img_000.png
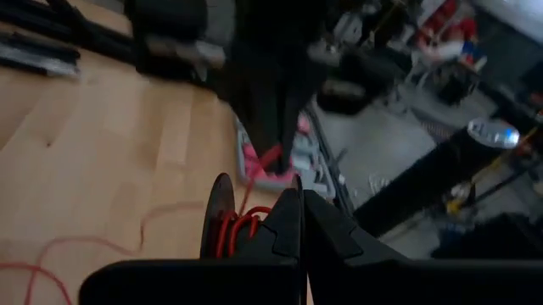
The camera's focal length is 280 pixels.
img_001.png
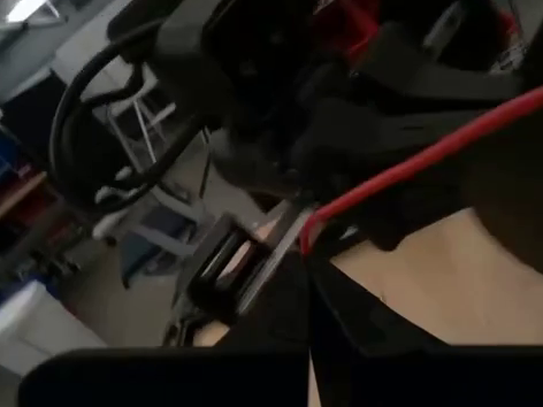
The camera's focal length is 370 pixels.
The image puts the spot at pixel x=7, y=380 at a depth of 2.832 meters.
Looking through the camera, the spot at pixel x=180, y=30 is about 0.137 meters away.
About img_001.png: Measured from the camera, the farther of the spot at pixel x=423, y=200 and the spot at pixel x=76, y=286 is the spot at pixel x=76, y=286.
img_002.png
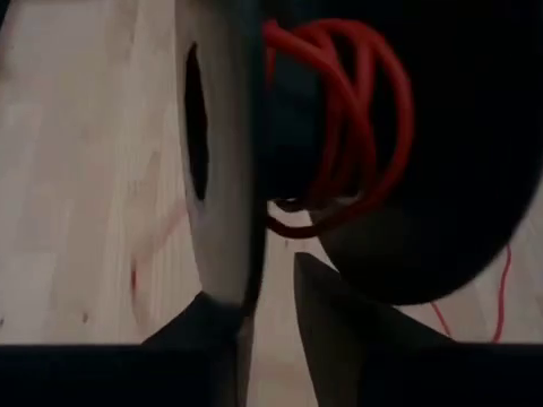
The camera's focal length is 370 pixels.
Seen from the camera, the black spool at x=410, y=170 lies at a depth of 0.064 meters.
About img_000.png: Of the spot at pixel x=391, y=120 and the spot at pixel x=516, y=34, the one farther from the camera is the spot at pixel x=516, y=34.
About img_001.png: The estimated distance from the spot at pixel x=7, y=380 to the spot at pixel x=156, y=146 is 3.015 meters.
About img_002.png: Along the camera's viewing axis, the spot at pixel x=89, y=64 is 0.396 meters out.
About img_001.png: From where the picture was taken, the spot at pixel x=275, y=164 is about 0.148 meters away.
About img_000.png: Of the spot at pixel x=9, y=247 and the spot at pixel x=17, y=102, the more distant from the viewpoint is the spot at pixel x=17, y=102.
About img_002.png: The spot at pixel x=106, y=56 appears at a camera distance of 0.401 meters.
